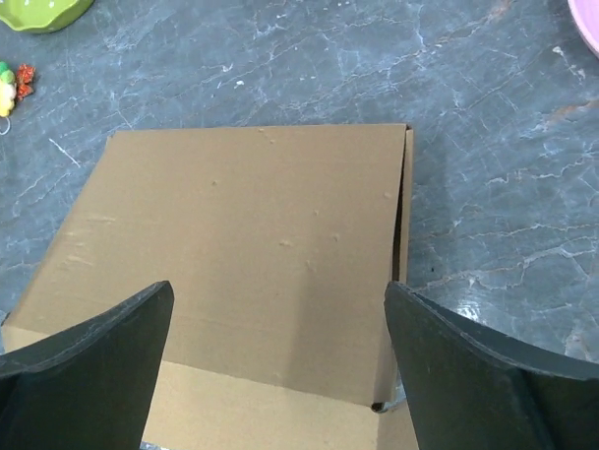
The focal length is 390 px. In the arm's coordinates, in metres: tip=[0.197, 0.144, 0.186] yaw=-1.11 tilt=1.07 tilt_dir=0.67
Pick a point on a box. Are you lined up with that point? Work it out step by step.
Box: at (274, 228)
Spot straight below the gripper: (321, 294)
Error right in the picture ≈ -0.033 m
Error up in the picture ≈ 0.041 m
Picture right, in the arm's axes = (cos(yaw), sin(yaw)) = (cos(-1.11), sin(-1.11)) = (0.445, -0.896)
Picture up, in the arm's axes = (-sin(yaw), cos(yaw)) = (0.896, 0.445)
Move = error right × picture right + error up × picture up = -0.033 × (0.445, -0.896) + 0.041 × (0.896, 0.445) = (0.022, 0.048) m
Target = tip + move = (0.197, 0.144) + (0.022, 0.048) = (0.219, 0.192) m
Length of the move = √(0.022² + 0.048²) = 0.053 m
Lined up (within 0.02 m)? 0.053 ≥ 0.02, so no
